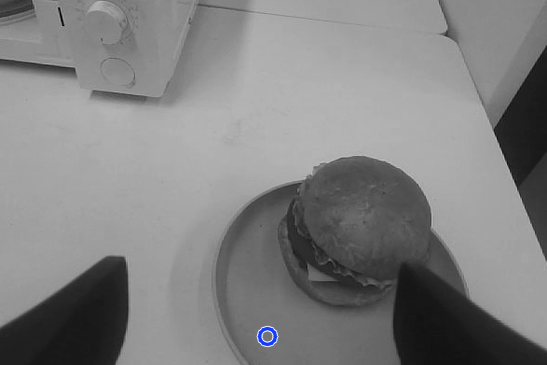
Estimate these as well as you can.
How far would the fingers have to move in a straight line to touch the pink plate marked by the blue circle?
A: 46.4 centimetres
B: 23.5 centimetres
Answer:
B
